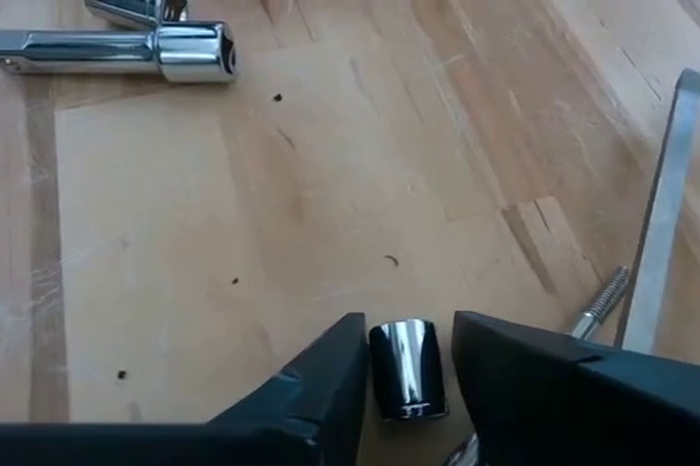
> The shiny chrome socket at (408, 370) is how far from the camera? Answer in cm. Write numbers in words.
ten centimetres
